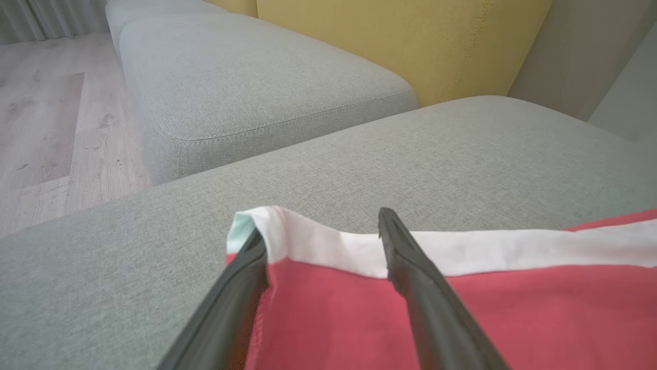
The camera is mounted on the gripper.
camera to the yellow backrest at column 411, row 40 distance pls
Answer in millimeters.
Answer:
592 mm
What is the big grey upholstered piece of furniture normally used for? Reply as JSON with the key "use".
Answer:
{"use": "sitting or lounging on"}
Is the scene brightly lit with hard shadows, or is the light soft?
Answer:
Soft, even light
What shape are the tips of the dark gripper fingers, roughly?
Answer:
Narrow and tapered
